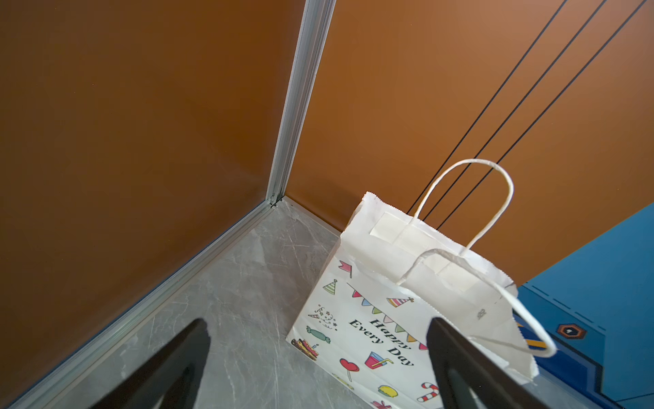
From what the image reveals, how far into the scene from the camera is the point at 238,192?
0.514 m

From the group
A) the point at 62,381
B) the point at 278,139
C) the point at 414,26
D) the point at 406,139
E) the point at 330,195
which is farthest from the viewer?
the point at 330,195

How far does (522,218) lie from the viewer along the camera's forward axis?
44.4 cm

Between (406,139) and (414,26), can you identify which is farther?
(406,139)

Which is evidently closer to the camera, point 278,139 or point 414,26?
point 414,26

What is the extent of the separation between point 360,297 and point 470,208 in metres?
0.357

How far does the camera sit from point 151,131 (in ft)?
0.895

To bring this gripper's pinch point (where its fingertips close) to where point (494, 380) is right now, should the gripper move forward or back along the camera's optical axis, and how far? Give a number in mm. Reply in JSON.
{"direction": "back", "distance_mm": 33}

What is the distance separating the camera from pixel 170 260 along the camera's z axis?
415mm

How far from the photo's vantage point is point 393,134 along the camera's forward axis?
48.5 cm

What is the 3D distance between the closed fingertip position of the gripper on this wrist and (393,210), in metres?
0.247

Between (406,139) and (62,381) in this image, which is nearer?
(62,381)

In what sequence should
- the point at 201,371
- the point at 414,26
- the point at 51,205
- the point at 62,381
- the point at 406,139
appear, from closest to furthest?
the point at 201,371 < the point at 51,205 < the point at 62,381 < the point at 414,26 < the point at 406,139

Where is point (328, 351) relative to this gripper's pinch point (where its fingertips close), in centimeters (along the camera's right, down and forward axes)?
(1.3, 16.3, 25.0)

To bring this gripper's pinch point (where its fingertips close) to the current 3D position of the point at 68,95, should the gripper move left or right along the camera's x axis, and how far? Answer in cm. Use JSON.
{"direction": "left", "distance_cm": 21.2}

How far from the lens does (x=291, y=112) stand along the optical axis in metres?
0.537

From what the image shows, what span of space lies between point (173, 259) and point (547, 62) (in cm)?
68.0

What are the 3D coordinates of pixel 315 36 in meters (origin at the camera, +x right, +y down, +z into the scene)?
(-0.008, -0.303, 0.453)

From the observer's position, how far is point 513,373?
21.6 cm

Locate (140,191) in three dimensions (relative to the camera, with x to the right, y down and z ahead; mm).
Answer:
(-234, -11, 299)

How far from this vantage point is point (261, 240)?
0.546m

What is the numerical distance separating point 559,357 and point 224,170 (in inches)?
33.26

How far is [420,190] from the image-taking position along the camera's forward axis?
0.513 metres

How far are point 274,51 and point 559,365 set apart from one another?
35.58 inches

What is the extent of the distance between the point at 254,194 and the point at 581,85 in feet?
2.038

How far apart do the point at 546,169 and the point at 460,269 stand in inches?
10.02

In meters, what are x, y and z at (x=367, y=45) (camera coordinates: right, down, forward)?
(0.091, -0.276, 0.436)
